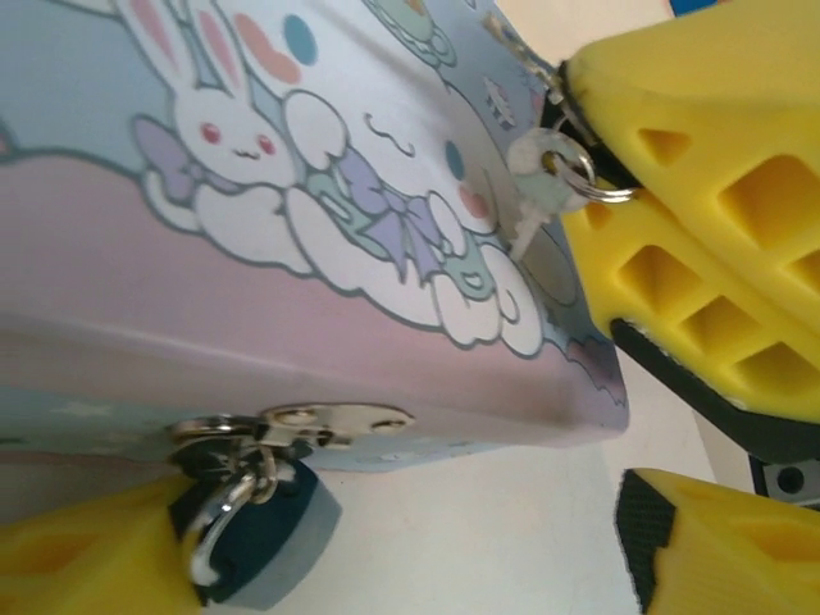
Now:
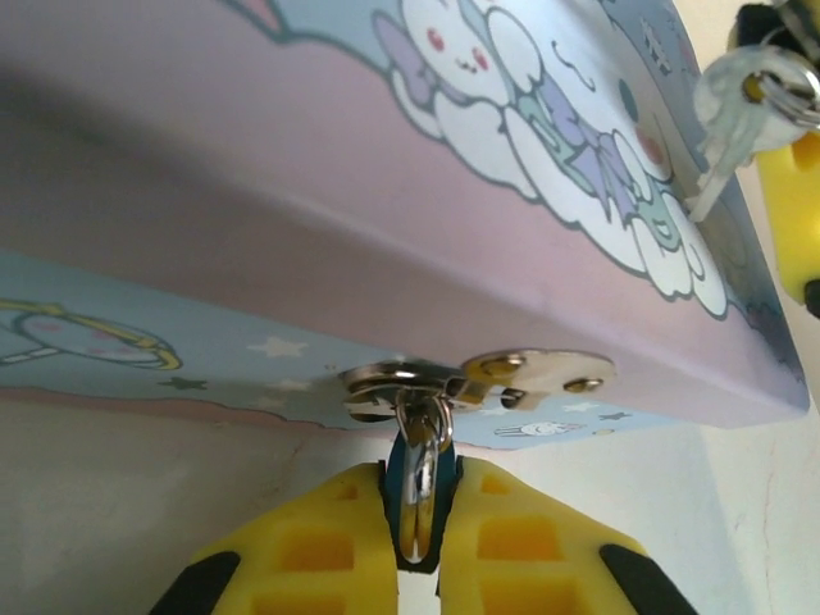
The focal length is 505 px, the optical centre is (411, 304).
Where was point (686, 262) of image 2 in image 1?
[497, 308]
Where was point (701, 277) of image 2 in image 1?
[514, 321]
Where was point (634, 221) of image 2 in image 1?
[436, 277]
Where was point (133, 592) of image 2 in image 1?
out of view
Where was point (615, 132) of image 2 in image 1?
[431, 193]
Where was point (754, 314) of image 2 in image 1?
[575, 348]
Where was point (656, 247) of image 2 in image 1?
[460, 300]
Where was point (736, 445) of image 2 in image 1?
[613, 444]
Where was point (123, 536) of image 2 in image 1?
out of view
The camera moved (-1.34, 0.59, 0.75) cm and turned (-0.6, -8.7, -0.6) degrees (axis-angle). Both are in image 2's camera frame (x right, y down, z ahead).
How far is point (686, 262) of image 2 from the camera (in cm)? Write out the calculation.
Match in image 1: (497, 308)
Lens distortion: small
With the camera's turn undone = (497, 308) rotated by (0.6, 8.7, 0.6) degrees = (579, 304)
Parallax in x = 579 − 686 = -107 px
Pixels from centre = 579 − 411 = 168 px
Depth = (focal length × move right − pixels from centre × move ahead) / parallax = (505 × (-1.34) − 168 × 0.75) / (-107) = (-676.7 − 126) / (-107) = -802.7 / (-107) = 7.5 cm
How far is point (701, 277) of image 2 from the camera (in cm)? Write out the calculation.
Match in image 1: (514, 321)
Lens distortion: small
With the camera's turn undone = (514, 321) rotated by (0.6, 8.7, 0.6) degrees = (597, 318)
Parallax in x = 597 − 701 = -104 px
Pixels from centre = 597 − 411 = 186 px
Depth = (focal length × move right − pixels from centre × move ahead) / parallax = (505 × (-1.34) − 186 × 0.75) / (-104) = (-676.7 − 139.5) / (-104) = -816.2 / (-104) = 7.8 cm
